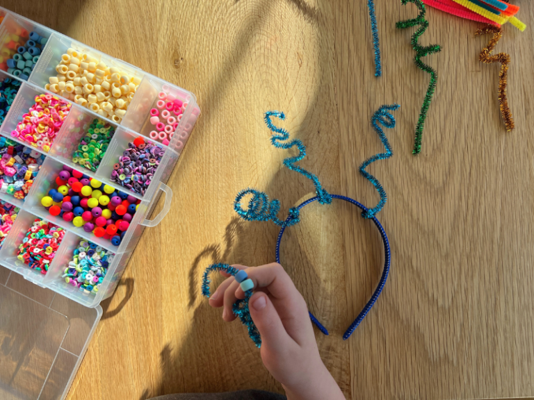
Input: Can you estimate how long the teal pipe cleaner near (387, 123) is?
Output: 11.0 cm.
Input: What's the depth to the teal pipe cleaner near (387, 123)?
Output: 44.2 cm.
